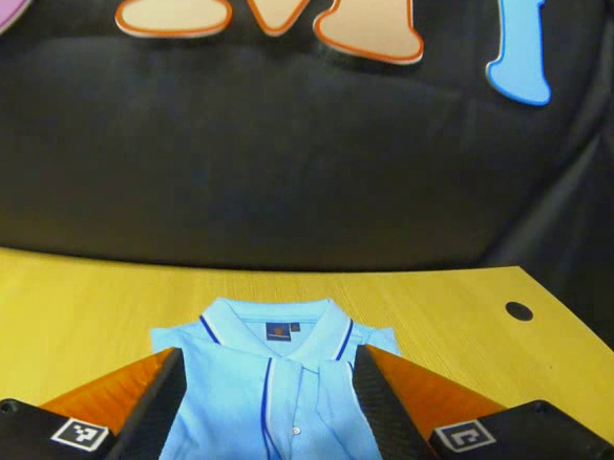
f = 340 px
The worktop at (44,327) has a depth from the camera of 0.261 m.
In camera coordinates, the surface at (86,68) has a depth of 0.255 m.
The camera is separated from the polo shirt at (275,432) by 0.214 m.
Seen from the camera, the surface at (163,359) lies at a depth of 0.127 m.
The distance between the lens and the surface at (142,181) is 0.345 m.
In the comparison between the surface at (563,211) and the surface at (59,403), the closer to the camera is the surface at (59,403).
Of the pair the surface at (9,155) and the surface at (507,291), the one farther out is the surface at (507,291).
The real-world distance between the polo shirt at (275,432) and the surface at (563,211) is approximately 0.709 m.
